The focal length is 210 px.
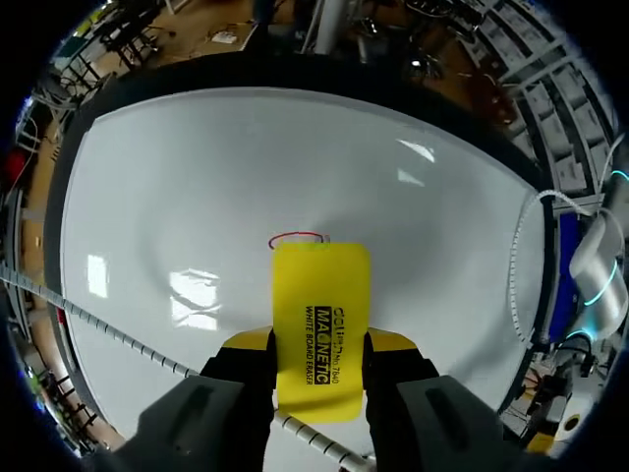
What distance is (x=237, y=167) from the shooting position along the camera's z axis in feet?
0.545

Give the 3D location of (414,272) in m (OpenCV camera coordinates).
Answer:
(0.092, 0.031, 0.186)

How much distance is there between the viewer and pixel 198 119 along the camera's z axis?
0.525ft

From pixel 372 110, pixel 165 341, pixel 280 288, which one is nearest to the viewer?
pixel 280 288

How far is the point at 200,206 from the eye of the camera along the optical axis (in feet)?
0.526

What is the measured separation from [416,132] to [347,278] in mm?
195

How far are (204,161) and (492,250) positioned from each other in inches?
13.91

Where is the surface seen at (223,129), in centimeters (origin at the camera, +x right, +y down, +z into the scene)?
(-9.3, -10.8, 16.4)

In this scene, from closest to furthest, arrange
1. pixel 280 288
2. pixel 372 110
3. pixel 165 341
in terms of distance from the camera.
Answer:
1. pixel 280 288
2. pixel 165 341
3. pixel 372 110

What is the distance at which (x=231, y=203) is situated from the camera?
16.5 cm

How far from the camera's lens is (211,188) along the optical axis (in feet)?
0.533

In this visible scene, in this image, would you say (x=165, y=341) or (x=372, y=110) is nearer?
(x=165, y=341)

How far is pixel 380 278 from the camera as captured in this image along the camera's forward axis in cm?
18.1

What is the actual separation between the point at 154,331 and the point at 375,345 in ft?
0.685

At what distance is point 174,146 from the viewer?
0.156 meters

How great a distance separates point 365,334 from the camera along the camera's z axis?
0.094 metres

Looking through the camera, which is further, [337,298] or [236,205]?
[236,205]

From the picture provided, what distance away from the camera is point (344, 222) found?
178mm

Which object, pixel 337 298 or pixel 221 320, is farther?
pixel 221 320

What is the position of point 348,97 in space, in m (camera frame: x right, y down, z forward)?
(0.031, -0.153, 0.182)

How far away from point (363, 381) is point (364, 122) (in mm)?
216

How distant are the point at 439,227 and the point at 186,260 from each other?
25.0cm

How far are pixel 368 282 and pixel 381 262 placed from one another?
0.090m
